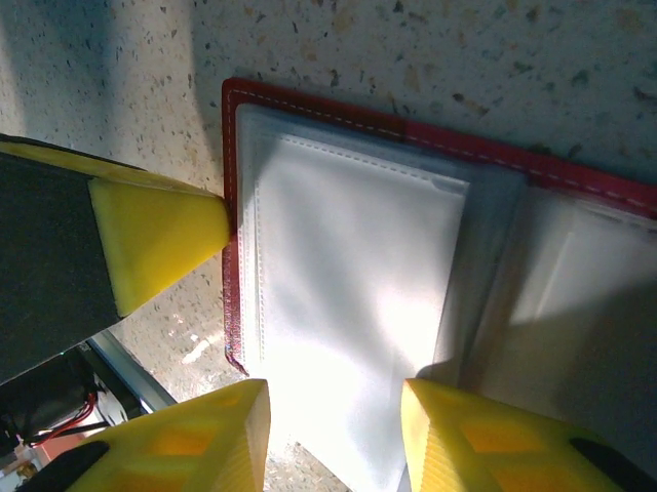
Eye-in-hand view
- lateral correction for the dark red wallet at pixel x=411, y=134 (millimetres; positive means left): -15
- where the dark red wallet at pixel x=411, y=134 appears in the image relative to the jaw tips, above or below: above
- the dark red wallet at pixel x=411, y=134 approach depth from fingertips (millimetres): 15
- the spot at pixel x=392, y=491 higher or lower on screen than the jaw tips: lower
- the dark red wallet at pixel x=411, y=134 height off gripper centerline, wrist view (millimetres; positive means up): 57
